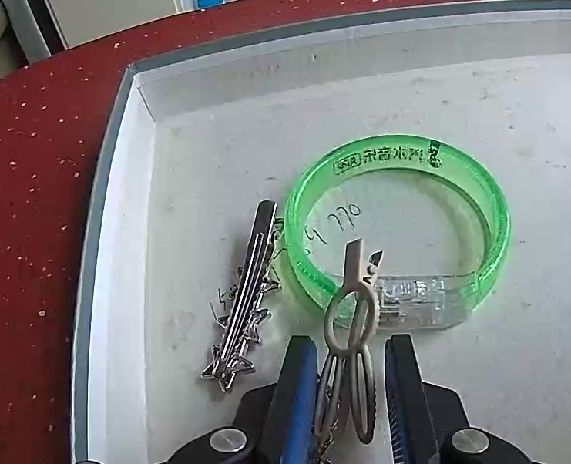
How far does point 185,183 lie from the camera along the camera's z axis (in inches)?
7.74

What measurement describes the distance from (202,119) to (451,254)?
0.132 meters

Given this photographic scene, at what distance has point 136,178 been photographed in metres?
0.190

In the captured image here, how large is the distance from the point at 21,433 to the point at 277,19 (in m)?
0.261

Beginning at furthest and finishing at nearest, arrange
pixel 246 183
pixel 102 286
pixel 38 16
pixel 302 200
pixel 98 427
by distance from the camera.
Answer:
1. pixel 38 16
2. pixel 246 183
3. pixel 302 200
4. pixel 102 286
5. pixel 98 427

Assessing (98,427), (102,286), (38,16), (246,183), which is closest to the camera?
(98,427)

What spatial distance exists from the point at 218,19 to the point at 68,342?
0.220 meters

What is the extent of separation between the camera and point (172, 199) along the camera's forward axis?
0.193 m

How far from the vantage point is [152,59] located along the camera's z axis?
8.04 inches

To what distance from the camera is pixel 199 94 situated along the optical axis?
21.6 cm

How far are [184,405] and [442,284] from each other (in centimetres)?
8.7

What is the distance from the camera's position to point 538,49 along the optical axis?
21.0 centimetres

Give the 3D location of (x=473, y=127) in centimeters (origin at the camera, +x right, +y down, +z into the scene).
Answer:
(7.9, -4.5, 18.7)

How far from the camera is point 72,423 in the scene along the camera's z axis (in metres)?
0.106

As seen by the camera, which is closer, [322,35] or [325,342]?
[325,342]

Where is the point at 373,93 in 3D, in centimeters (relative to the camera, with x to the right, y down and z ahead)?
(4.0, -6.4, 21.0)

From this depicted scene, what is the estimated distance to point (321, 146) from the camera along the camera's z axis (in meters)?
0.194

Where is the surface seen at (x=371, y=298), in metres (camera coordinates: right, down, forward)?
(0.023, 0.018, 0.128)

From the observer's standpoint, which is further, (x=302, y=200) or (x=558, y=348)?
(x=302, y=200)

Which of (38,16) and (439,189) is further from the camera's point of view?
(38,16)

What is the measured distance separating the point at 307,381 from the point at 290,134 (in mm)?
126

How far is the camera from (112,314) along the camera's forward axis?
0.142m

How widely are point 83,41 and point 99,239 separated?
899 mm
